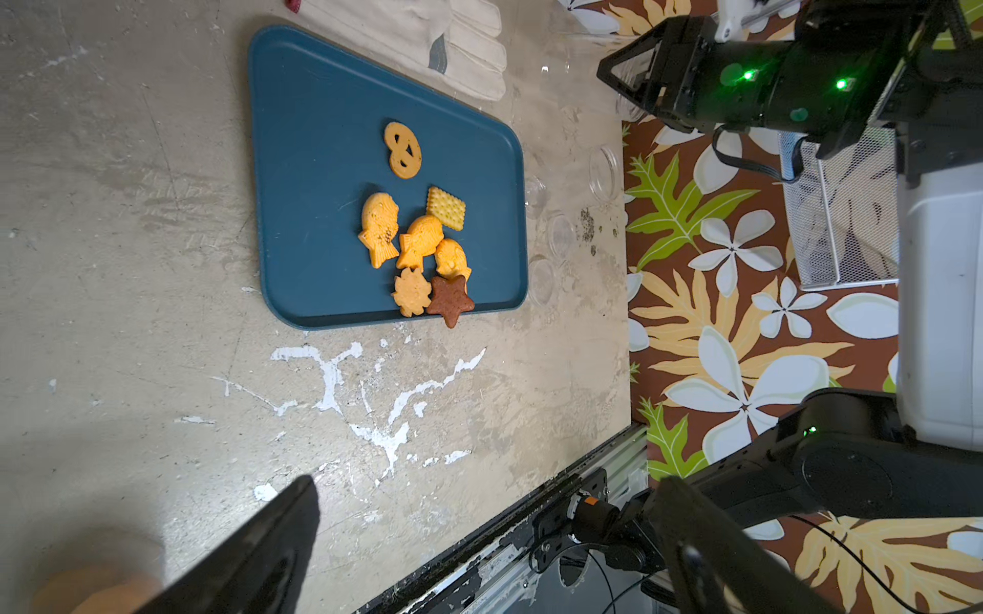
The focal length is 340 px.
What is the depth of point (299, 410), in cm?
27.7
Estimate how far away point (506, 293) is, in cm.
44.5
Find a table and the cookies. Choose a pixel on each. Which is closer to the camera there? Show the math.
Table: pixel (133, 266), depth ≈ 21.2 cm
Cookies: pixel (420, 239), depth ≈ 33.7 cm
Depths: 21.2 < 33.7
Answer: table
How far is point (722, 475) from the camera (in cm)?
35.3
